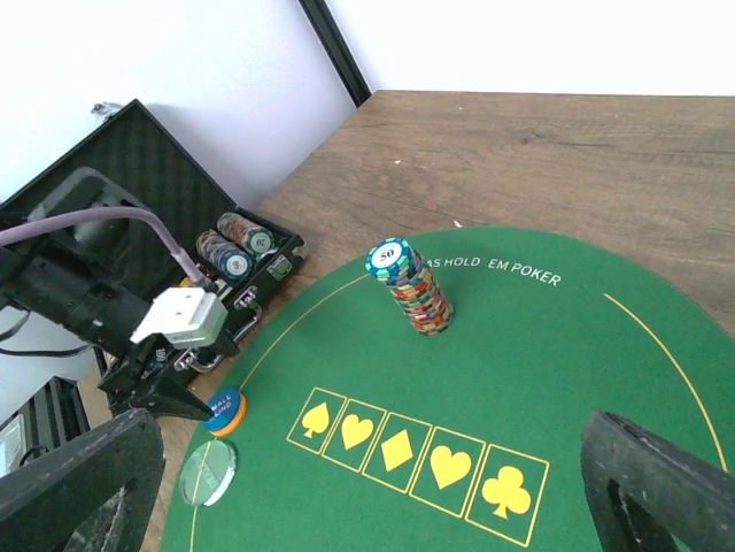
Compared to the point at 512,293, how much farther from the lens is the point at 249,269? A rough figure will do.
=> ~20 centimetres.
